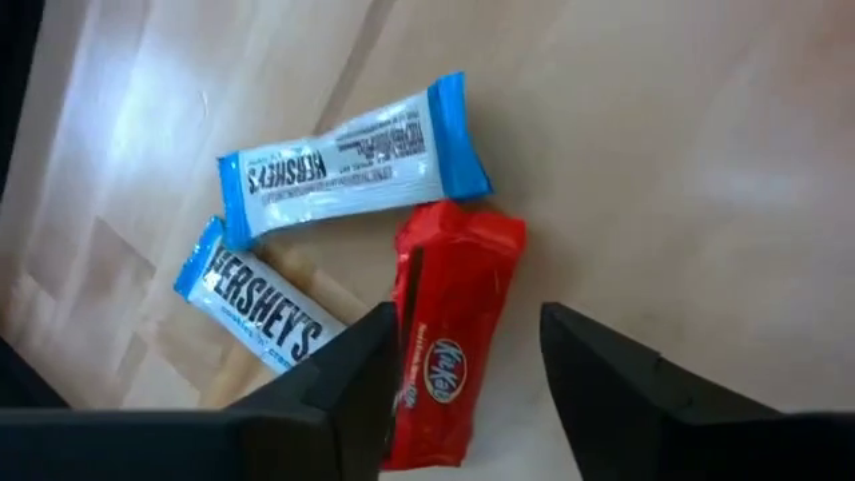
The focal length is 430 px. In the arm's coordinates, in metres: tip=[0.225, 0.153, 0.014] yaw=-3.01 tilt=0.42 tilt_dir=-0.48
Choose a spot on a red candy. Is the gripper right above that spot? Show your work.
Red candy: at (453, 301)
Where the gripper would land: (477, 313)
Error right in the picture ≈ -0.006 m
Error up in the picture ≈ 0.004 m
Picture right, in the arm's axes = (cos(yaw), sin(yaw)) = (cos(-3.01), sin(-3.01)) = (-0.991, -0.131)
Picture up, in the arm's axes = (-sin(yaw), cos(yaw)) = (0.131, -0.991)
Move = error right × picture right + error up × picture up = -0.006 × (-0.991, -0.131) + 0.004 × (0.131, -0.991) = (0.006, -0.003) m
Target = tip + move = (0.225, 0.153) + (0.006, -0.003) = (0.231, 0.150) m
Length of the move = √(0.006² + (-0.003)²) = 0.007 m
Lined up (within 0.02 m)? 0.007 < 0.02, so yes
